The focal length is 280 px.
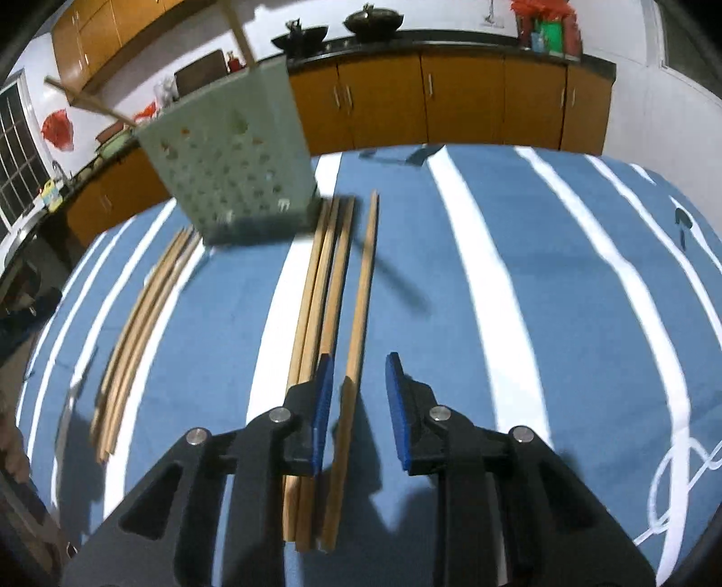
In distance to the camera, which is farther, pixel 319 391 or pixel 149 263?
pixel 149 263

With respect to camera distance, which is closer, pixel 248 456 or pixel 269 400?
pixel 248 456

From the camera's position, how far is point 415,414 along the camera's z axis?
0.080 metres

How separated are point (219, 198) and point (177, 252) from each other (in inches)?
3.94

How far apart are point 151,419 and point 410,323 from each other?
0.628ft

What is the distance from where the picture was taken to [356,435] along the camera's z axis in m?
0.124

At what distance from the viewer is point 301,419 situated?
0.263 feet

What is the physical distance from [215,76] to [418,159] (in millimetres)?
1920

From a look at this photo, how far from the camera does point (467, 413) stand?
0.394ft

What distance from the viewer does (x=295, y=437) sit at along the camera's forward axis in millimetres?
73

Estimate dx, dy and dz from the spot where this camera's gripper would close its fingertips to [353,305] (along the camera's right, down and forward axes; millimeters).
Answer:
(-5, -30, 46)

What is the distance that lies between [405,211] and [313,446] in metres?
0.204

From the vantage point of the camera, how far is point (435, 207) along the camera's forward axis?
0.745 ft

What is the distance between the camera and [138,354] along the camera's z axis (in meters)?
0.176

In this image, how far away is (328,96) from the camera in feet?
3.469

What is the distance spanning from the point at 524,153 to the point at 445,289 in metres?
0.271

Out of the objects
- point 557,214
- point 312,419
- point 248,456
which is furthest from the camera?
point 557,214

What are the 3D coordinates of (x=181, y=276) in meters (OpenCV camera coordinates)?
(-0.174, -0.017, 0.231)

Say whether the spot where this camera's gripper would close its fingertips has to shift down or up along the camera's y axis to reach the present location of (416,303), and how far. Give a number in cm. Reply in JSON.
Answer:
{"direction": "up", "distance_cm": 3.1}

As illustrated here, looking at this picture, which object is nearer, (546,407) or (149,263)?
(546,407)

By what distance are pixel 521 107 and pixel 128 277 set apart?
162.4 centimetres

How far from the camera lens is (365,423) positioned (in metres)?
0.127

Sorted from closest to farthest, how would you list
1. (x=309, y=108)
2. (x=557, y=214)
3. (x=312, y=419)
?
(x=312, y=419), (x=557, y=214), (x=309, y=108)

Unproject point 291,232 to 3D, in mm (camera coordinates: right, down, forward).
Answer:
(-59, -54, 233)

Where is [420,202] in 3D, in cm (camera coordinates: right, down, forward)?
(5.5, -8.2, 23.6)

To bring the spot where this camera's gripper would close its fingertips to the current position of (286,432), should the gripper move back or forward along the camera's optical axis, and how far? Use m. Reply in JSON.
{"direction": "back", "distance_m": 0.056}

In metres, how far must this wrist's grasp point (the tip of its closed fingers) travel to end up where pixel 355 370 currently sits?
0.016
